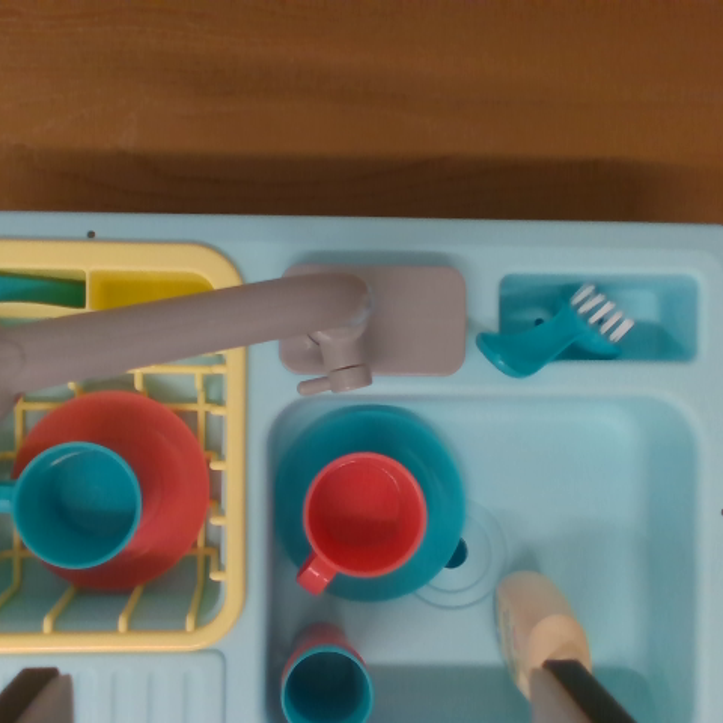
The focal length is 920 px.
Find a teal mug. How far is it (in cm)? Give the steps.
Position in the image: (77, 505)
Edges: (27, 547), (113, 452)
Apparent span = sqrt((113 - 27)^2 + (547 - 452)^2) = 128 px
Real span ≈ 6.2 cm
Depth = focal length * real span / apparent span = 920 * 6.2 / 128 = 44.6 cm
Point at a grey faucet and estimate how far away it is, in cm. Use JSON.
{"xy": [119, 338], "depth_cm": 24.5}
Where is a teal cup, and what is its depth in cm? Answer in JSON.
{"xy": [326, 686], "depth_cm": 46.3}
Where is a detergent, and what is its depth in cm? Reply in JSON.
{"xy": [541, 621], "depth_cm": 41.2}
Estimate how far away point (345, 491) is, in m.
0.48
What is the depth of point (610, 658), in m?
0.48
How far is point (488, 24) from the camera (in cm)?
52.3
